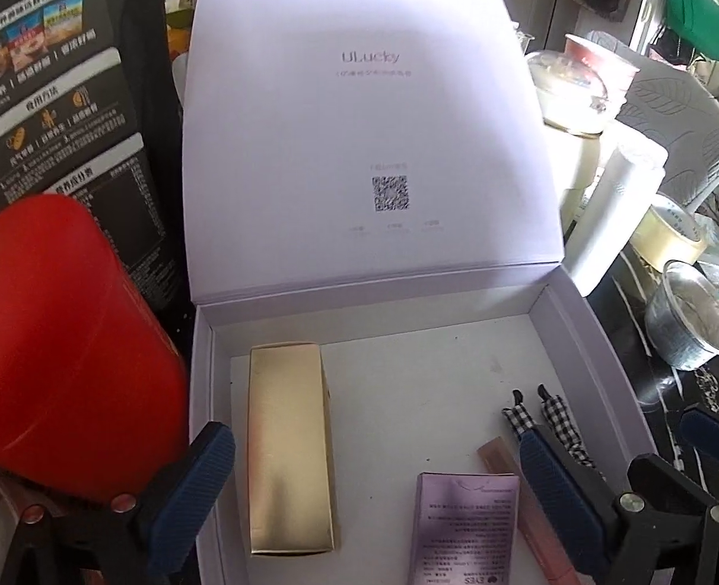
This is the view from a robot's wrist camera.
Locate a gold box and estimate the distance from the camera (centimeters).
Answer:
(290, 448), 14.4 centimetres
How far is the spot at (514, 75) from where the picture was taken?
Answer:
19.8 centimetres.
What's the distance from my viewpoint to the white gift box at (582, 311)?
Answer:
19.1 centimetres.
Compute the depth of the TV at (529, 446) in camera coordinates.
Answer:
TV not visible.
